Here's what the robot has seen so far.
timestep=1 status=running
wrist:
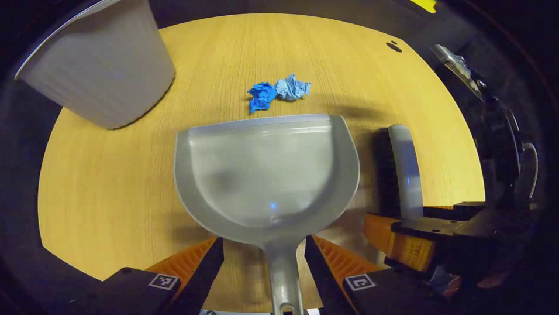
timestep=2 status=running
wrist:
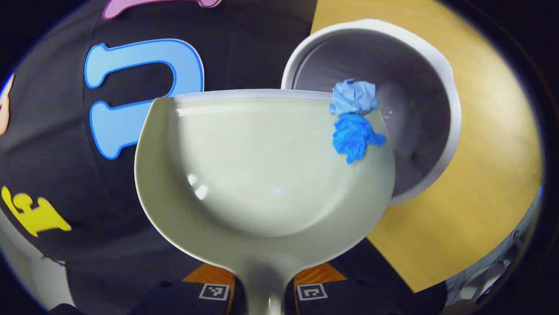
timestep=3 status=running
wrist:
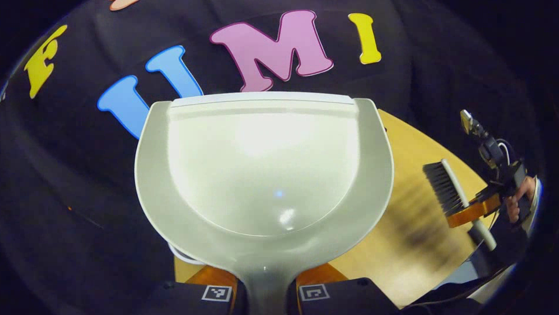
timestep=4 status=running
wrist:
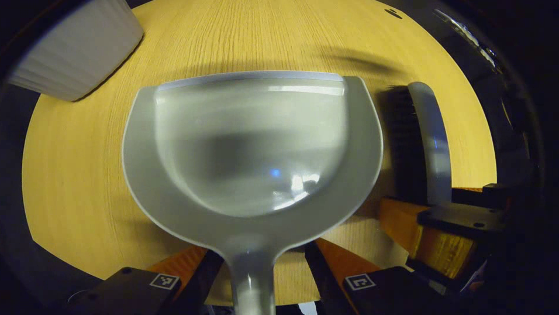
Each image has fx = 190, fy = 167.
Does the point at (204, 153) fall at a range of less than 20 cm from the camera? Yes.
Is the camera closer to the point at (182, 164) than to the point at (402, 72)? Yes.
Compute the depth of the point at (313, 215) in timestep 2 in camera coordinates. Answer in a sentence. The point at (313, 215) in timestep 2 is at a depth of 13.9 cm.
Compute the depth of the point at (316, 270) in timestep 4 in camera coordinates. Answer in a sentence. The camera is separated from the point at (316, 270) in timestep 4 by 10.5 cm.
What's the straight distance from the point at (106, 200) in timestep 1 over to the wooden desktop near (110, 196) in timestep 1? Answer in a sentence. The 3D distance between the point at (106, 200) in timestep 1 and the wooden desktop near (110, 196) in timestep 1 comes to 1.3 cm.
